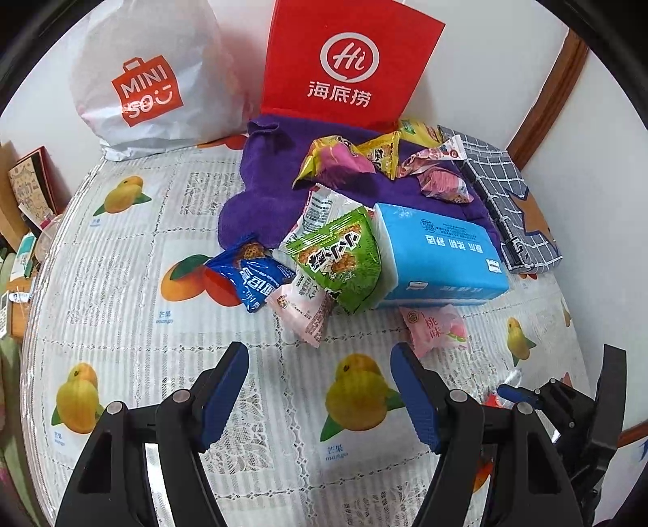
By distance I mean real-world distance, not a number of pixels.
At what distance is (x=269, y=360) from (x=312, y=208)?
0.133 metres

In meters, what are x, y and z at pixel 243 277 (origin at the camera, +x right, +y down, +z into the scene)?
(-0.062, -0.004, 0.197)

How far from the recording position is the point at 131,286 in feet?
0.594

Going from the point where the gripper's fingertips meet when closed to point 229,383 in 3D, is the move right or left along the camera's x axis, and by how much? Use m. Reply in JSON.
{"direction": "left", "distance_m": 0.036}

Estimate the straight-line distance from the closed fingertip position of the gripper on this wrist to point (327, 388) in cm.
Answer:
7.0

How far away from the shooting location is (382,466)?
15.3 centimetres

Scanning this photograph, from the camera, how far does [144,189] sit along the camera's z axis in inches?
9.32

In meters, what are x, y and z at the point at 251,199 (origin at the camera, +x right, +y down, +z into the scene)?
(-0.062, -0.075, 0.214)

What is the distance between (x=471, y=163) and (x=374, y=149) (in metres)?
0.196

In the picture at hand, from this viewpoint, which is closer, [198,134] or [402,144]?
[198,134]

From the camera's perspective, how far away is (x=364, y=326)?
0.707ft

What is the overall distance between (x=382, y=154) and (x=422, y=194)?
8.6 centimetres

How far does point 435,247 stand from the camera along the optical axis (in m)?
0.202

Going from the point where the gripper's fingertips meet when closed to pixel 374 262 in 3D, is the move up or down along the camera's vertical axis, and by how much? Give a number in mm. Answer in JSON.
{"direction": "up", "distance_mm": 49}

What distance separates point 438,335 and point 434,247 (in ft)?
0.254

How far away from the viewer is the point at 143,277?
188 mm

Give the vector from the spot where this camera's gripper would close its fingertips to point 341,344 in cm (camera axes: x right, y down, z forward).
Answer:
(1.9, 1.7, 7.2)

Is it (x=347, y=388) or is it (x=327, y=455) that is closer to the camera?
(x=327, y=455)

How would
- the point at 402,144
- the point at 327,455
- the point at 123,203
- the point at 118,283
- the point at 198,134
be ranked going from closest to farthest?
1. the point at 327,455
2. the point at 118,283
3. the point at 123,203
4. the point at 198,134
5. the point at 402,144

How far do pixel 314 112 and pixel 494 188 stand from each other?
15.23 inches

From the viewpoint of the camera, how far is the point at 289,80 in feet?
0.875

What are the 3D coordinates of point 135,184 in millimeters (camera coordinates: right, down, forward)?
(-238, -125, 238)

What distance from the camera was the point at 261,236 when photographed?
0.734 feet

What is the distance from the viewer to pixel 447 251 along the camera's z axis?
0.669 feet

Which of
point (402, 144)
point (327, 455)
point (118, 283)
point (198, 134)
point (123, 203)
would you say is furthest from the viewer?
point (402, 144)

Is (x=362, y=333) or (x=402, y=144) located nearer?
(x=362, y=333)

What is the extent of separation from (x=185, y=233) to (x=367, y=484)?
279mm
